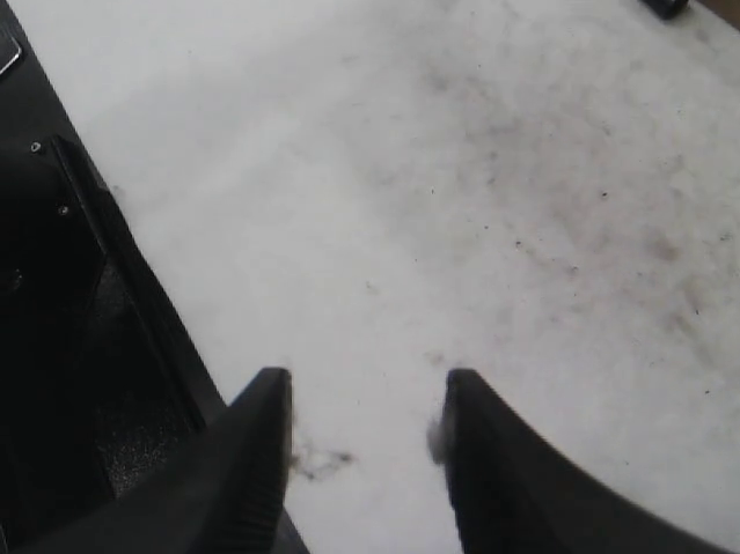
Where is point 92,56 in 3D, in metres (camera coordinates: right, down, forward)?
(-0.237, -0.189, 0.480)

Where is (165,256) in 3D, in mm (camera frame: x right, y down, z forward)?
(-145, -15, 403)

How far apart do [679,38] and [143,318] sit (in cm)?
38.1

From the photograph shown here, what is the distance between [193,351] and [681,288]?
0.291 metres

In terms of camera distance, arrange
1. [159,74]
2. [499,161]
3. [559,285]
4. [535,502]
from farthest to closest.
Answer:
[159,74], [499,161], [559,285], [535,502]

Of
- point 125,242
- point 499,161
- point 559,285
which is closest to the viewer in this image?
point 559,285

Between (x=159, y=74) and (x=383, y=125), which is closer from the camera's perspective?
(x=383, y=125)

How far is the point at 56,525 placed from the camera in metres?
0.379

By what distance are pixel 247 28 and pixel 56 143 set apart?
0.585 feet

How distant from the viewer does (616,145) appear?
1.055 feet

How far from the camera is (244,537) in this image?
0.083m

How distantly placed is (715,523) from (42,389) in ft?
1.355

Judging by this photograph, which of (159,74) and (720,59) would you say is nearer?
(720,59)

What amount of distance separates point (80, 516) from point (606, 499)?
1.290ft

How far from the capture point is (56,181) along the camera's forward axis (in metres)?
0.431

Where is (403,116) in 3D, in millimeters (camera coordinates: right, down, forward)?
(22, -106, 370)

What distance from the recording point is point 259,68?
0.418 meters

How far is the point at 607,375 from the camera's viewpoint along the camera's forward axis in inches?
11.57

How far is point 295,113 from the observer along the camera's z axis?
1.306ft

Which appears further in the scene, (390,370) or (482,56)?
(482,56)

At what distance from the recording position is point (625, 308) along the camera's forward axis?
0.980 feet

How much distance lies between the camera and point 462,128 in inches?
13.95

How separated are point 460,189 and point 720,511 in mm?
208
